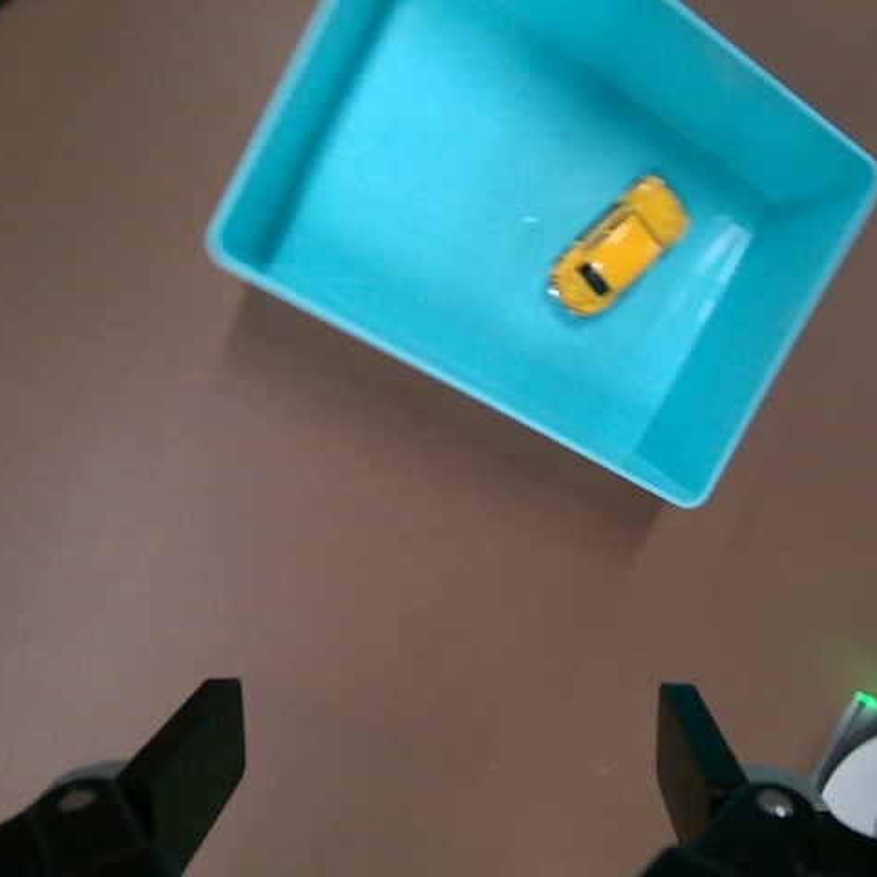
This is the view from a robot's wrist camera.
Whats the length of the yellow beetle car
I need it in cm. Leave out the unit. Answer: 10.8
Is the breadth of the yellow beetle car smaller than 7.9 centimetres? Answer: Yes
Next, the distance between the turquoise rectangular plastic bin @ 441,141 and the yellow beetle car @ 649,220. I need it in cm. Leave out the unit. Answer: 15.0
Estimate how far from the lens the turquoise rectangular plastic bin is. I need it in cm. Leave out the unit. Answer: 46.5
